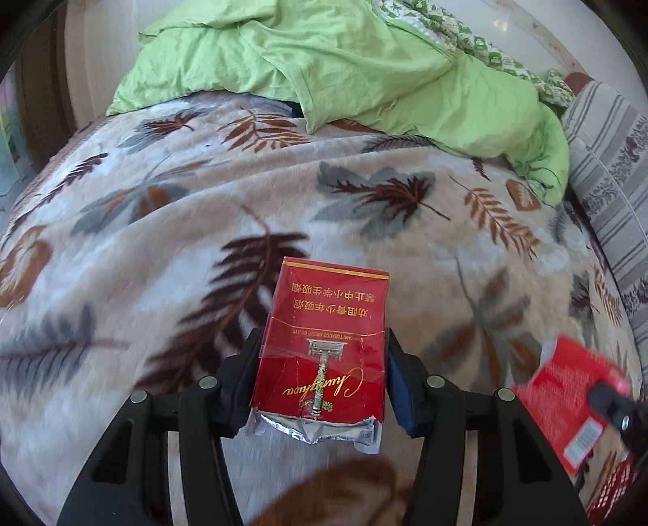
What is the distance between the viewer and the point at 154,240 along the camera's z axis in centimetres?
14.9

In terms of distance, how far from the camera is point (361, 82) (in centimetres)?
29.4

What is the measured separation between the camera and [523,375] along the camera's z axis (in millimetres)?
143

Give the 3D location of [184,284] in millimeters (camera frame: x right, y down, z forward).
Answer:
(-90, 10, 145)

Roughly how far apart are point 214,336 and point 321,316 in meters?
0.069

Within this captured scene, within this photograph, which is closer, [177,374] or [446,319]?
[177,374]

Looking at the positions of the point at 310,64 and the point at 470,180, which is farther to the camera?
the point at 470,180

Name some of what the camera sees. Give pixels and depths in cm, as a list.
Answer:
- pack [322,344]: 9.9 cm
- blanket [162,243]: 15.1 cm
- quilt [324,61]: 26.9 cm

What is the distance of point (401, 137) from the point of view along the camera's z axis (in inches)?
14.00

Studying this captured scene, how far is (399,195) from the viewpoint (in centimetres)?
24.8

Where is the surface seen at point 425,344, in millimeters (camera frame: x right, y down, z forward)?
(70, 51, 153)

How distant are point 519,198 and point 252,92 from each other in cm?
49.8

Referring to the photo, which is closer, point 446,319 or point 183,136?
point 446,319

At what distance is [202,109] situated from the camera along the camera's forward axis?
1.001 ft

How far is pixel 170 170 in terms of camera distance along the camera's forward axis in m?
0.221

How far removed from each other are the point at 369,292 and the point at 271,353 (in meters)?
0.052

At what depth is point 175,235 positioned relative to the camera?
15.7 centimetres

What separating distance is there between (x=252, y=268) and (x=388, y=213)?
136 mm
